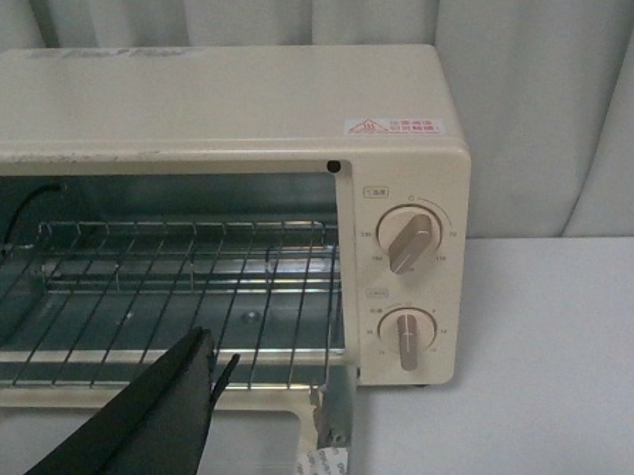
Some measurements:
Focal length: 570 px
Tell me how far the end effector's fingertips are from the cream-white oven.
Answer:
I estimate 440 millimetres.
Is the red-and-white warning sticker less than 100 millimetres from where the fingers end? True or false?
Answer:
false
